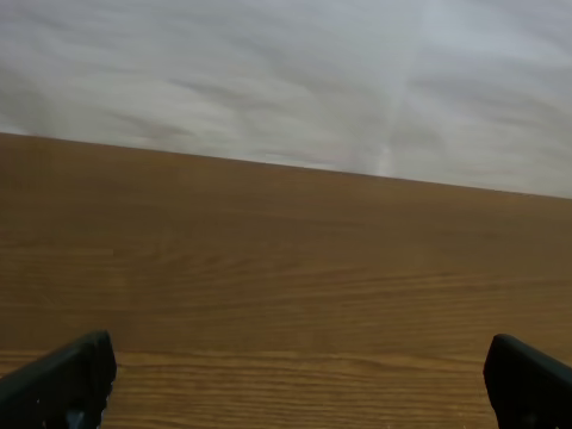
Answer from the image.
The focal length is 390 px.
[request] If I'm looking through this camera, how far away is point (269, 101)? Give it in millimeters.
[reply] About 592 millimeters.
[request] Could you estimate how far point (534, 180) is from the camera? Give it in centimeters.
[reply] About 71.2 centimeters.
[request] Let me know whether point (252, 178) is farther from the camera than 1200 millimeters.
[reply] No.
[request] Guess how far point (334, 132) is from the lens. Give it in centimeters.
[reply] About 62.7 centimeters.
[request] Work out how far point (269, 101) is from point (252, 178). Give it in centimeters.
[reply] About 12.1 centimeters.
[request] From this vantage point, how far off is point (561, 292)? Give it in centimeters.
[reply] About 45.6 centimeters.
